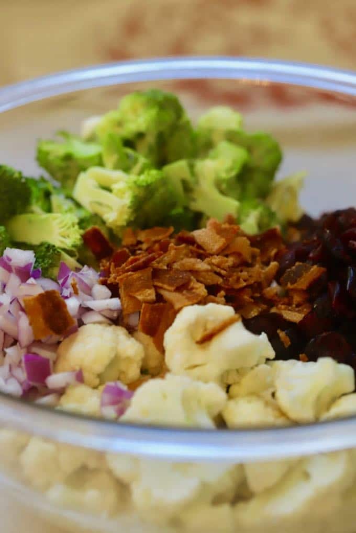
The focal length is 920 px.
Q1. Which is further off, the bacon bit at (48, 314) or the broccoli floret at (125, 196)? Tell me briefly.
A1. I think the broccoli floret.

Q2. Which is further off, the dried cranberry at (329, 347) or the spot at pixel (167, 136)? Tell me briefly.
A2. I think the spot at pixel (167, 136).

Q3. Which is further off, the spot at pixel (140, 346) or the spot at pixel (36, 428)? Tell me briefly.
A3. I think the spot at pixel (140, 346).

